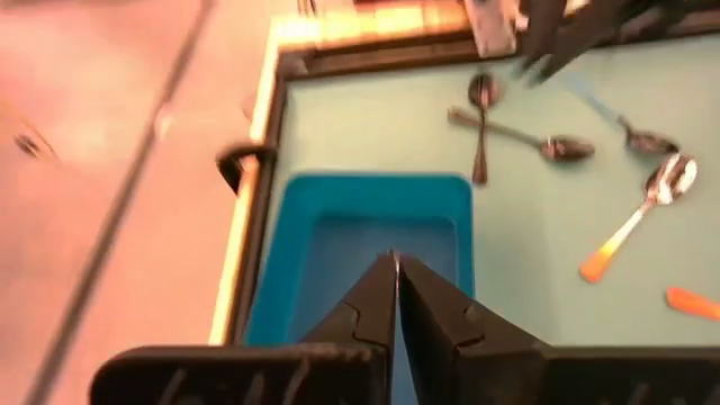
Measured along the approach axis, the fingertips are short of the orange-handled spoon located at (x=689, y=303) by 6.8 inches.
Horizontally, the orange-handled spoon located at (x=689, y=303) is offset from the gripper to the right.
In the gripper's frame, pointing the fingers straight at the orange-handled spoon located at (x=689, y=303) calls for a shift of 10.9 inches right and 5.3 inches down.
